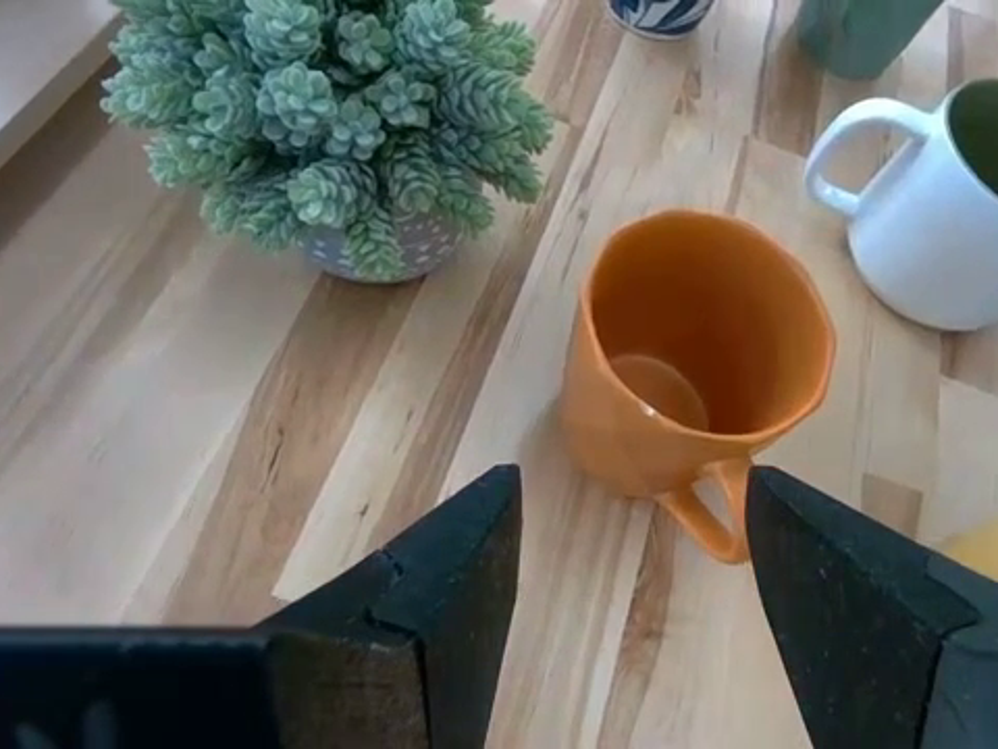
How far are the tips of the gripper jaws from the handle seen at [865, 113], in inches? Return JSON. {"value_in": 11.1}
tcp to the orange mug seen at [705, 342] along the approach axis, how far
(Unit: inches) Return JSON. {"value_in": 7.3}
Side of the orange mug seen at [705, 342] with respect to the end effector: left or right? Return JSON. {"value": "right"}
